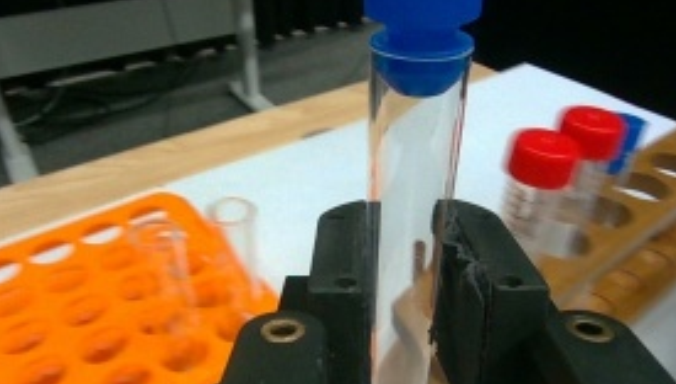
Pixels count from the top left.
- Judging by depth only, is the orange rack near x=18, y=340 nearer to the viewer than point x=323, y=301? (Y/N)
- N
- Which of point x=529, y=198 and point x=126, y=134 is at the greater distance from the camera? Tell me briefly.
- I think point x=126, y=134.
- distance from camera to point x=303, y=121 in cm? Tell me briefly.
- Estimated at 50 centimetres.
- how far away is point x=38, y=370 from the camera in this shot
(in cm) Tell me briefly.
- I'd estimate 19 centimetres.
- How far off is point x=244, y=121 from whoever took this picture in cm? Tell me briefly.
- Estimated at 50 centimetres.
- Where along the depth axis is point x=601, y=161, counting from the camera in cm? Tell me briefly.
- The camera is 17 centimetres from point x=601, y=161.
